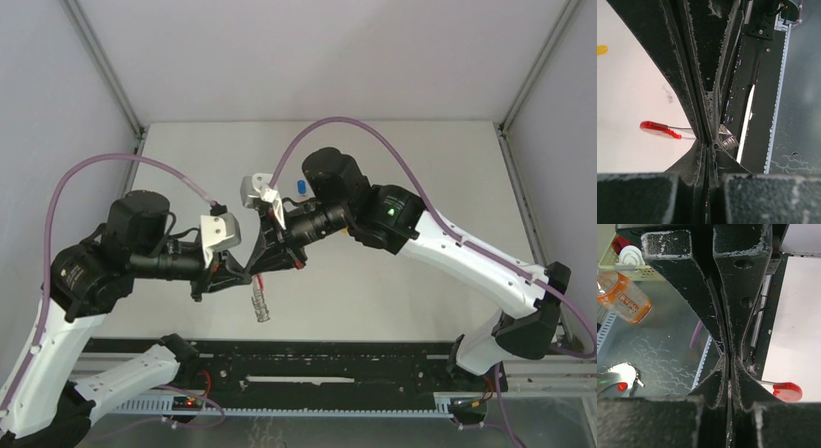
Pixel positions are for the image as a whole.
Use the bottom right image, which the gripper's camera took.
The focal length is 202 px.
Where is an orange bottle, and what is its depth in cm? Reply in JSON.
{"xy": [621, 294], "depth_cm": 51.2}
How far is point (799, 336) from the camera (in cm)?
51.0
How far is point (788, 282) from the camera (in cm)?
57.6
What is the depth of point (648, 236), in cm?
7.7
